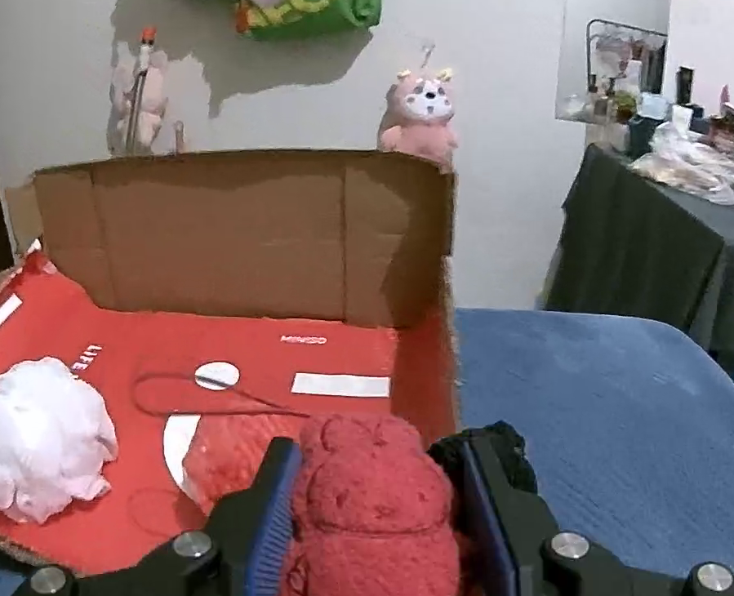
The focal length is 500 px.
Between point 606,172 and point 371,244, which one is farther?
point 606,172

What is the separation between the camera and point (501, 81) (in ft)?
3.620

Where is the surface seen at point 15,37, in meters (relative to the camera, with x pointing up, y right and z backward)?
(0.814, -1.074, -1.098)

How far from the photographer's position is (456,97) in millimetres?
1136

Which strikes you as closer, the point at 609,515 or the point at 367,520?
the point at 367,520

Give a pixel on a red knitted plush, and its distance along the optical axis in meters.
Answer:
(377,540), 0.088 meters

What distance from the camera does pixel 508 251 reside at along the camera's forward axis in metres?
1.312

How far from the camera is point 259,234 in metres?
0.364

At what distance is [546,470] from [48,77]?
1576 mm

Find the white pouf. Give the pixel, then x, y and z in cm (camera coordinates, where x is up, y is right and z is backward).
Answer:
(43, 451), at (-7.0, -15.3, -19.2)

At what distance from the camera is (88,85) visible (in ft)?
3.843

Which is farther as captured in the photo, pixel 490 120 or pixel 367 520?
pixel 490 120

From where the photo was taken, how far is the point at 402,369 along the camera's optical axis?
338 millimetres

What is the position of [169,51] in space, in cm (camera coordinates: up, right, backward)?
(64.9, -51.5, -112.2)

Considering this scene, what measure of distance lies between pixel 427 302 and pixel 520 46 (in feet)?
3.181

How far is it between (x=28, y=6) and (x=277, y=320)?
1.458 m

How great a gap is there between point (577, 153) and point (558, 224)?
202 mm

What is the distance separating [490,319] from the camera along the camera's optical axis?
1.345 feet

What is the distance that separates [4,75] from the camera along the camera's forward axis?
1156mm
